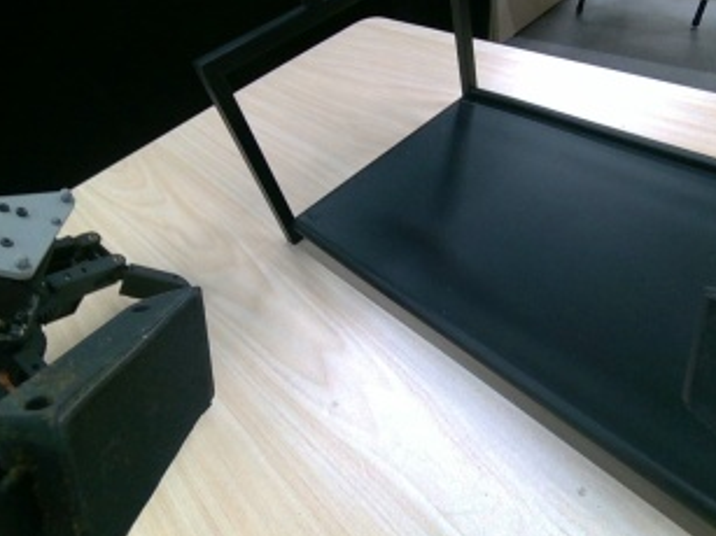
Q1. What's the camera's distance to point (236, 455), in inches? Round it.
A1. About 10 in from the camera.

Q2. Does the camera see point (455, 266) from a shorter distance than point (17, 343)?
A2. No

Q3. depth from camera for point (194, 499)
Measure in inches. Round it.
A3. That's 9 in.

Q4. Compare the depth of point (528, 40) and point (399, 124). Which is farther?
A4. Point (528, 40), by depth.

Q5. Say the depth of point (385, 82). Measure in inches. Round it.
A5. It's about 19 in away.

